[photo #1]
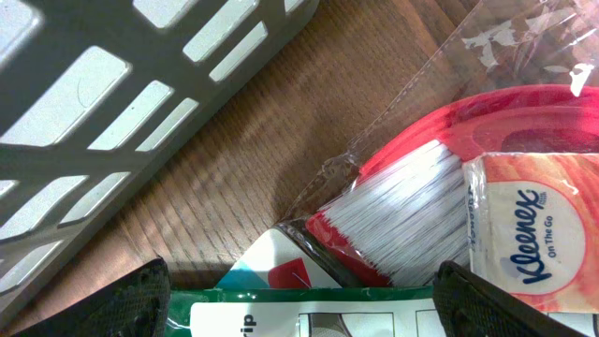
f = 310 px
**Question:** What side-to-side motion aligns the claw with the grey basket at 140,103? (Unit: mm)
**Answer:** Left: 44 mm.

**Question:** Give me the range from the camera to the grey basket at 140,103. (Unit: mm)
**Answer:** 84 mm.

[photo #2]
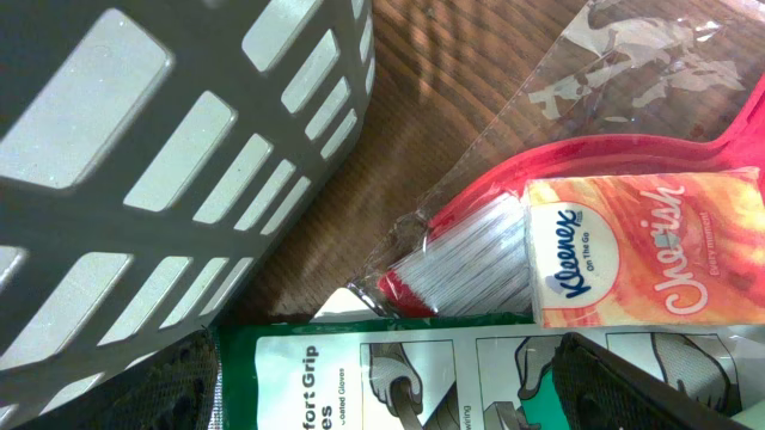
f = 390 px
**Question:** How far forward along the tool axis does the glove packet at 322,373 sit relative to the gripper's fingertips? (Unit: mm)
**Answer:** 49 mm.

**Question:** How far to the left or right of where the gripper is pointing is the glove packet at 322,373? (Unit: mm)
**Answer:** Left: 26 mm.

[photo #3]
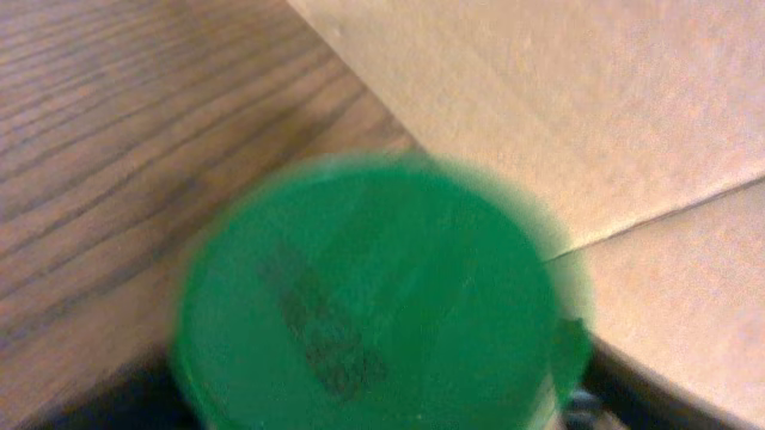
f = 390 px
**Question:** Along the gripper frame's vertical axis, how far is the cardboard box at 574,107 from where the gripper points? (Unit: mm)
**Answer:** Up: 49 mm.

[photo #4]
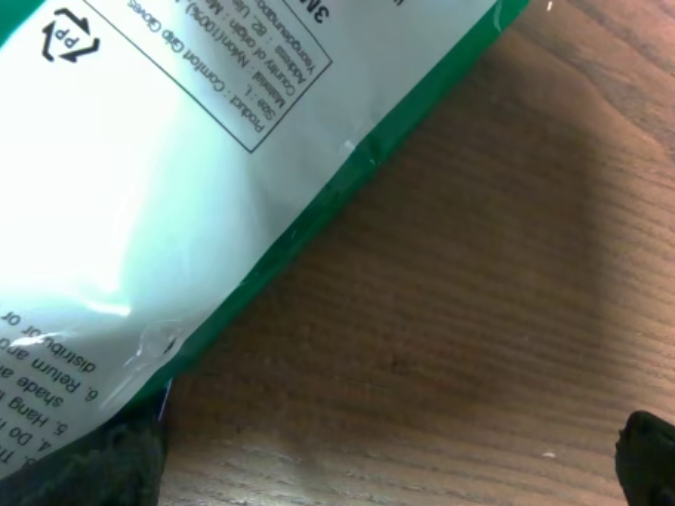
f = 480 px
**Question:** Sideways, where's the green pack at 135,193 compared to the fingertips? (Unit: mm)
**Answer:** Left: 38 mm.

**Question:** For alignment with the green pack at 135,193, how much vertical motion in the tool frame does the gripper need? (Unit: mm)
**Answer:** Up: 50 mm.

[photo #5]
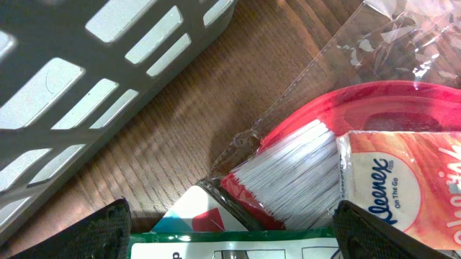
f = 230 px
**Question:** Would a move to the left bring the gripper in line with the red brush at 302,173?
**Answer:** No.

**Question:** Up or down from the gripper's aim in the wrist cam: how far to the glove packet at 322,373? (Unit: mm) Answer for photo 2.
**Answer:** Down: 62 mm.

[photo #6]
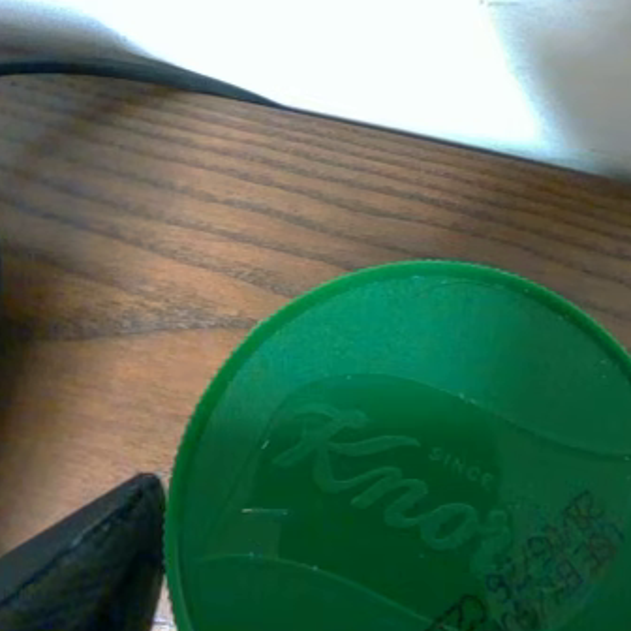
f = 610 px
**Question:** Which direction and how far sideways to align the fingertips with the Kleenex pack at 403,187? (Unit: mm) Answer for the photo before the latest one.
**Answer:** Right: 79 mm.

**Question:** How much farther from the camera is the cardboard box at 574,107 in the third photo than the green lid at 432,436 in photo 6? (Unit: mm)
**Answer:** 59 mm.

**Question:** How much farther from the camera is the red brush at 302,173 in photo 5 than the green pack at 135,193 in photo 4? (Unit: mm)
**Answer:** 71 mm.

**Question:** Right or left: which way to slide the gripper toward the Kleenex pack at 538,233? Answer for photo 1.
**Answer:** Right.

